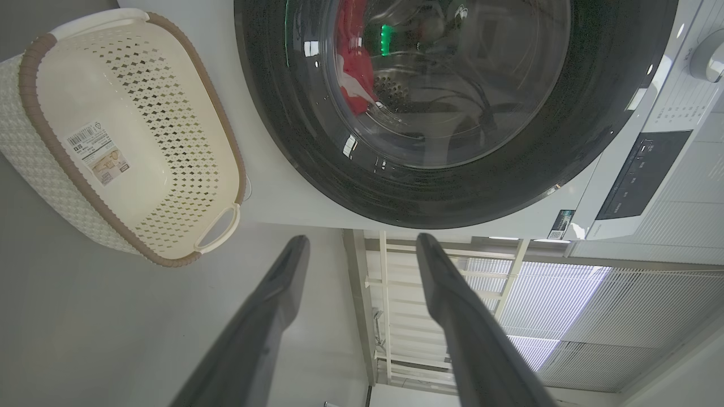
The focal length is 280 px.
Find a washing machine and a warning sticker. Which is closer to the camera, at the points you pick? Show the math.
Washing machine: at (473, 117), depth ≈ 41.9 cm
Warning sticker: at (89, 142), depth ≈ 37.9 cm
Depths: 37.9 < 41.9
Closer: warning sticker
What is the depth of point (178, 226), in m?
0.45
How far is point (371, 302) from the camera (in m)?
2.23
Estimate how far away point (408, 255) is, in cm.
193.6
